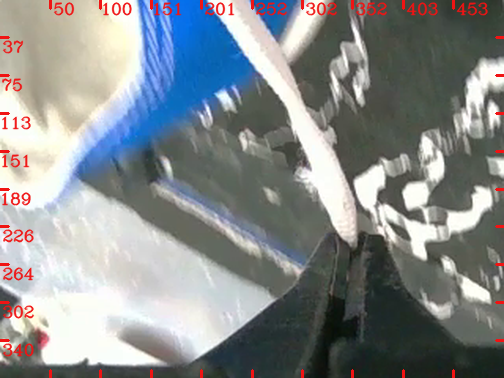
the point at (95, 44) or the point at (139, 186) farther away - The point at (139, 186).
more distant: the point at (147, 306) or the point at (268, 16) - The point at (147, 306).
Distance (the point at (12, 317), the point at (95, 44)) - 0.659 m.
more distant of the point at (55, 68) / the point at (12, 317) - The point at (12, 317).
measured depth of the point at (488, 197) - 0.218 m.
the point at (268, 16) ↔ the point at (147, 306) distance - 0.410 m.
